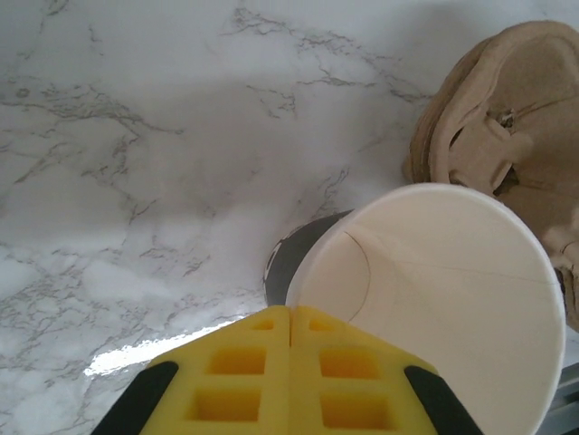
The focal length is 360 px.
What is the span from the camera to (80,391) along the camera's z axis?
0.588ft

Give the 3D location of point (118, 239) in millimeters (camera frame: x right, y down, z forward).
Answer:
(-85, 12, 178)

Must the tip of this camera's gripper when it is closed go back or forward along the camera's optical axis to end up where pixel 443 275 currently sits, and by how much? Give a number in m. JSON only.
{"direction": "forward", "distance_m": 0.048}

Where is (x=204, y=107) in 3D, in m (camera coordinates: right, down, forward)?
(-0.043, -0.056, 0.183)

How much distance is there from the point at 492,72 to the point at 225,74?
12.6 centimetres

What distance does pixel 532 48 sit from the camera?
160mm

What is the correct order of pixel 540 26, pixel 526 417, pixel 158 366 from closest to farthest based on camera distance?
pixel 158 366 < pixel 526 417 < pixel 540 26

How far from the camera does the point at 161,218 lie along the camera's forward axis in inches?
7.16

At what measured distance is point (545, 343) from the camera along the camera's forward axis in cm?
10.9

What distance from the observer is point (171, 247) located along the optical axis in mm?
184

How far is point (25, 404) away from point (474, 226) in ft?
0.72

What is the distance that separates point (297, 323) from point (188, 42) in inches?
6.19

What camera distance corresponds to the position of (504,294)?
4.74 inches

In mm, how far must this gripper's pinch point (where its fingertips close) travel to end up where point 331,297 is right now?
95

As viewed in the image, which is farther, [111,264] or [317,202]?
[317,202]

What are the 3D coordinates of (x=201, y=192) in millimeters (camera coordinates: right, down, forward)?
(-46, -12, 186)

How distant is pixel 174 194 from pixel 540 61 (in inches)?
7.48

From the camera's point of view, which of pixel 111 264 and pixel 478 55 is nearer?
pixel 478 55

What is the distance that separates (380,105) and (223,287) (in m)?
0.14

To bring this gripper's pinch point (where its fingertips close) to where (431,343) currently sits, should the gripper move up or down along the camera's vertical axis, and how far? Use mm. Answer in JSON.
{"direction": "down", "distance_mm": 23}

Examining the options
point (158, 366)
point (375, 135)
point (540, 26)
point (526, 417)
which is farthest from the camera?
point (375, 135)

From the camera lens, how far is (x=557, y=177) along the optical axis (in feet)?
0.62

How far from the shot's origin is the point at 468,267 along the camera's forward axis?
131mm

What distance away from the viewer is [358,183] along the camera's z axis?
0.681 feet

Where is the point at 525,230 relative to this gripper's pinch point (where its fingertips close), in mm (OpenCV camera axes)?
(68, -25, 7)

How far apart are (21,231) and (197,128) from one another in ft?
0.32

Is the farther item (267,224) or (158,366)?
(267,224)
